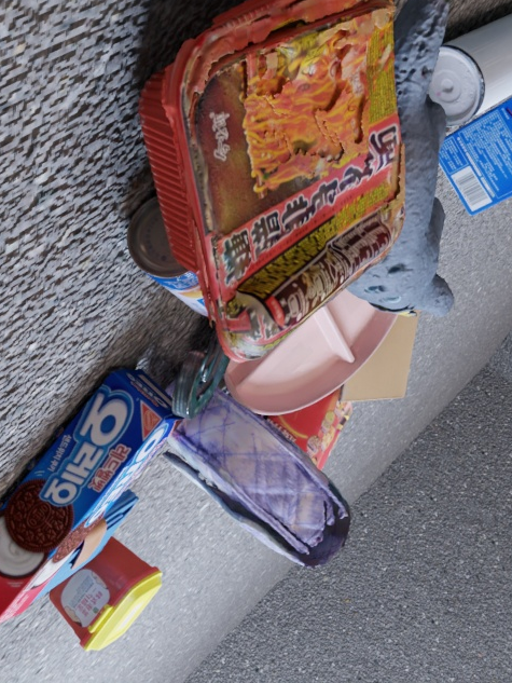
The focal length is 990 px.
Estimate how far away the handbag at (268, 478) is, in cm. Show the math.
Edge pixels: (183, 419), (334, 554)
True size: about 16.5 cm
Size in pixels = sqrt((334 - 183)^2 + (554 - 419)^2) = 203 px
Distance from the camera = focal length * true size / size in pixels = 990 * 16.5 / 203 = 80.5 cm
